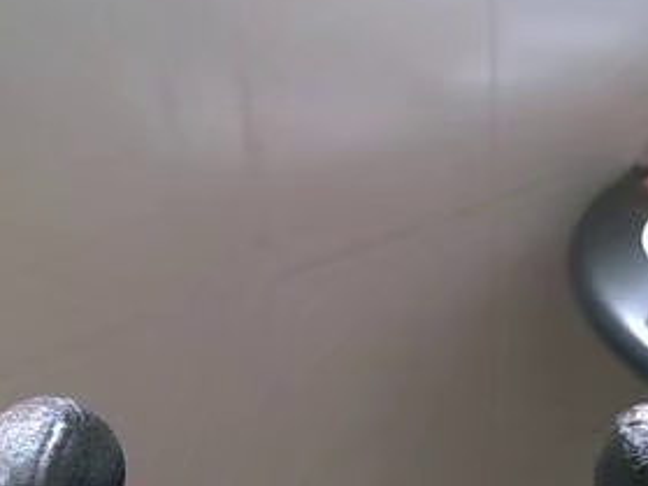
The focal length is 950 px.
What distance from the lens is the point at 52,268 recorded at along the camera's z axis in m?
0.430

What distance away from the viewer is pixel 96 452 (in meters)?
0.094

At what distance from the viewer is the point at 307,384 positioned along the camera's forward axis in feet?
1.790

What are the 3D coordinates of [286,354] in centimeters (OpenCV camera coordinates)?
(-2.1, 6.3, 53.1)

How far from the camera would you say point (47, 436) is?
8.7 cm

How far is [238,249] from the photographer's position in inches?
19.52

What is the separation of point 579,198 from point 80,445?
24.06 inches

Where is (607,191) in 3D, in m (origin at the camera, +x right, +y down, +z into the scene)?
(0.192, -0.034, 0.652)

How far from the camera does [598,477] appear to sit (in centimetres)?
10.1

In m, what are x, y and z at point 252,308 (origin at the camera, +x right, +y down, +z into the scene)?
(-0.039, 0.036, 0.509)

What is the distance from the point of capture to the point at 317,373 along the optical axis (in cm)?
54.8

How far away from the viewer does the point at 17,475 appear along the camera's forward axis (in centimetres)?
7.9

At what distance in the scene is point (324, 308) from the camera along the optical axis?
0.541 meters

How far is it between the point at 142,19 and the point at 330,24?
109 millimetres
